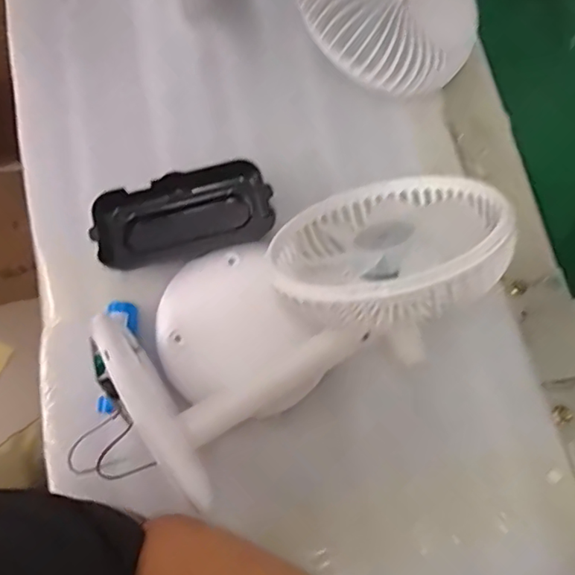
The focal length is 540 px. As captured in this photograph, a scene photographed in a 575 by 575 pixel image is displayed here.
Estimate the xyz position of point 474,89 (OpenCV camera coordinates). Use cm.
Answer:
(13.2, -14.0, 38.3)

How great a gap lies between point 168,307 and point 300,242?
0.092m

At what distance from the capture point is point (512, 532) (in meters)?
0.307

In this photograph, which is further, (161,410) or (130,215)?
(130,215)

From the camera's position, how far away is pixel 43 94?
1.251ft

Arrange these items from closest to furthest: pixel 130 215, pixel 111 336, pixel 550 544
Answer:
1. pixel 111 336
2. pixel 550 544
3. pixel 130 215

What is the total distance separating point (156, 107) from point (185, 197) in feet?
0.270

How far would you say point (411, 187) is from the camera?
1.120 feet

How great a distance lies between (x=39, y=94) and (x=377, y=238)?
0.863 ft

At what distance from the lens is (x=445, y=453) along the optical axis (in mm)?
331

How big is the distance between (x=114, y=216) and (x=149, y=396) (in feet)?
0.420

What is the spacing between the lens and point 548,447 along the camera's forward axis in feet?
1.079

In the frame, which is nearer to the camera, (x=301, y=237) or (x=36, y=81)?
(x=301, y=237)

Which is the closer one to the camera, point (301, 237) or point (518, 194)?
point (301, 237)

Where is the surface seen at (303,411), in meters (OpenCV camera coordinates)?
(0.010, 0.077, 0.337)

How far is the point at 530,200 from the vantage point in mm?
374

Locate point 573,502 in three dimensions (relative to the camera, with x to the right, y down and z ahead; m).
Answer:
(0.166, 0.125, 0.316)

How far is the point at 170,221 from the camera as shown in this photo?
356 millimetres

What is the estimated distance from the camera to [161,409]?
289mm

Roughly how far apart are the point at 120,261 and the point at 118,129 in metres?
0.110

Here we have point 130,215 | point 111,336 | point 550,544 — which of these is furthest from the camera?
point 130,215

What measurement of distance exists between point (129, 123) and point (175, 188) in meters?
0.076

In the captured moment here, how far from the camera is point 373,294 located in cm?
23.9
